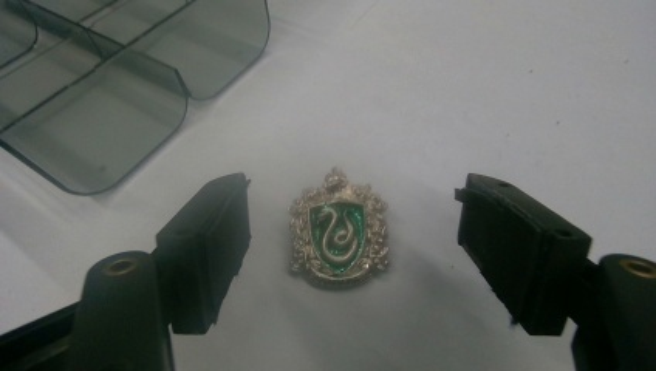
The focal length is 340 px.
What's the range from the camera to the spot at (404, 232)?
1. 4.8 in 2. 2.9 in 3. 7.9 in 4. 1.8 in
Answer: 1
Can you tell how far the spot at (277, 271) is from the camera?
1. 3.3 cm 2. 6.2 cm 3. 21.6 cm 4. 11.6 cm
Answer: 4
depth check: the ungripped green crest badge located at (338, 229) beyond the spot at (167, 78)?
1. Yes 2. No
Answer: 2
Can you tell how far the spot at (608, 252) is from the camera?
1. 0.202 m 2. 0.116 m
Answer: 2
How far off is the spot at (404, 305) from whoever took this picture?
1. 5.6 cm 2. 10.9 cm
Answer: 2
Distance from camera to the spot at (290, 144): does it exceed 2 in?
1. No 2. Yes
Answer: 2
